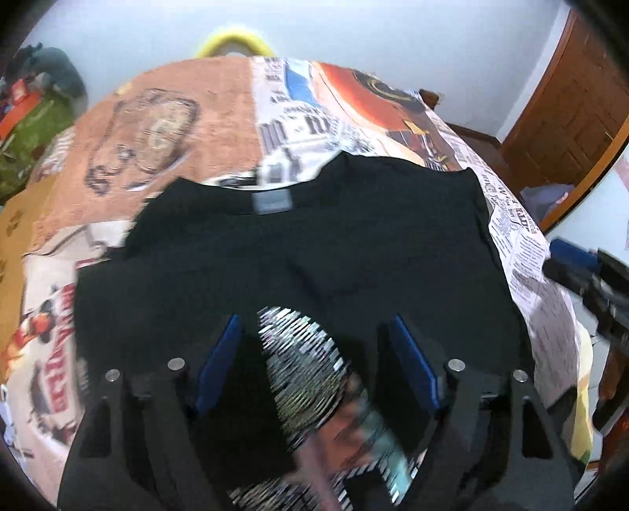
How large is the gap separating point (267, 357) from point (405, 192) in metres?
0.164

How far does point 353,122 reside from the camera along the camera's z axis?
33.5cm

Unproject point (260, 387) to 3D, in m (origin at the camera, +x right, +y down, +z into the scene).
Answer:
(-0.029, 0.071, 0.111)

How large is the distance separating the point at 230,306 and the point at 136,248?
4.22 inches

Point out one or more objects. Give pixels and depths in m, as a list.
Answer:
- black T-shirt (315, 252): 0.160 m

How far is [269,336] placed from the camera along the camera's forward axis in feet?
0.409

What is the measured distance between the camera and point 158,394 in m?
0.053

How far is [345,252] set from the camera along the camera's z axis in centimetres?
16.1

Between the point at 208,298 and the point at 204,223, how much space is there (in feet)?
0.228

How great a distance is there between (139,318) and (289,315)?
10.2 cm

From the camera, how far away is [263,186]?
209mm

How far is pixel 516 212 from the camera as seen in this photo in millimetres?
226

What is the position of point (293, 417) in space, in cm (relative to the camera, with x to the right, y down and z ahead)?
(-1.2, 8.9, 11.0)

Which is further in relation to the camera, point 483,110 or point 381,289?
point 483,110

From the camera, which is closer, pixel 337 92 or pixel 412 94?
pixel 337 92

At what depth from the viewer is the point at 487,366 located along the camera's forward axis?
12.3 cm

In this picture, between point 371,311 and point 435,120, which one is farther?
point 435,120

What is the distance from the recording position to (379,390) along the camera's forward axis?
115mm
